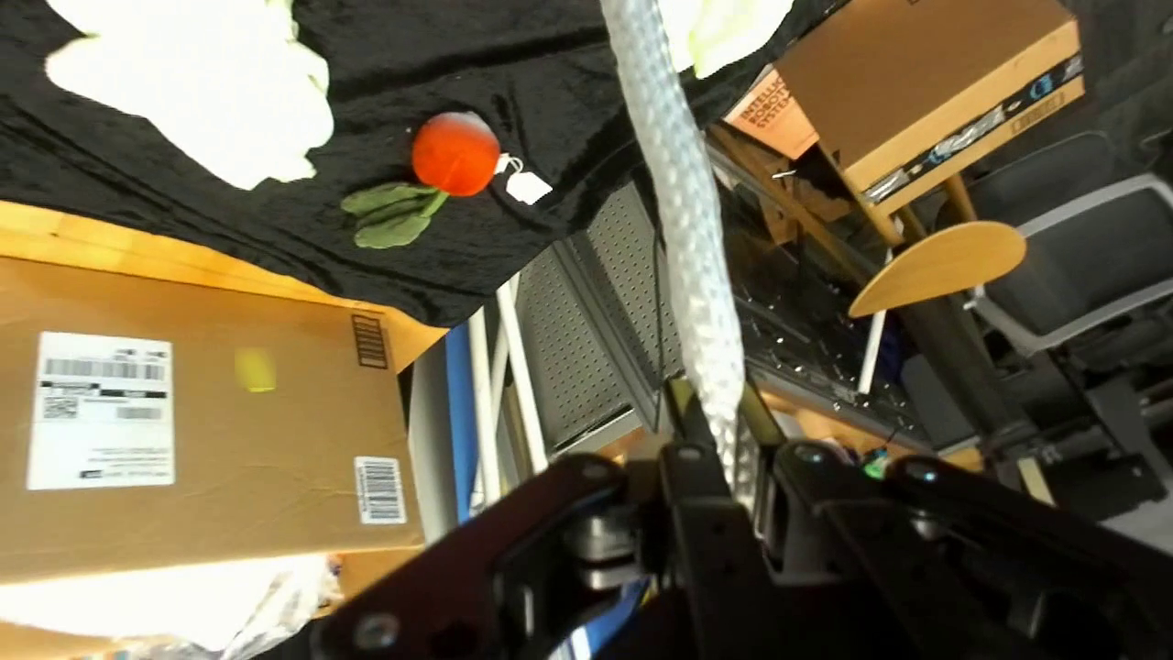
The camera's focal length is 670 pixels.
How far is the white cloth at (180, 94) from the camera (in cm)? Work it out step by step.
Real size ≈ 17.9 cm
Opposite edges: (80, 94), (325, 94)
Size in pixels = 325 − 80 = 245 px
Depth = focal length × real size ÷ size in pixels = 670 × 17.9 ÷ 245 = 49.0 cm
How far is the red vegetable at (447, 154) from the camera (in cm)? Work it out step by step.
Real size ≈ 8.0 cm
Opposite edges: (412, 154), (499, 154)
Size in pixels = 499 − 412 = 87 px
Depth = focal length × real size ÷ size in pixels = 670 × 8.0 ÷ 87 = 61.6 cm
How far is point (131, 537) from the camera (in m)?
0.573
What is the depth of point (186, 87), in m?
0.507
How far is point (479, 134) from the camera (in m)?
0.623
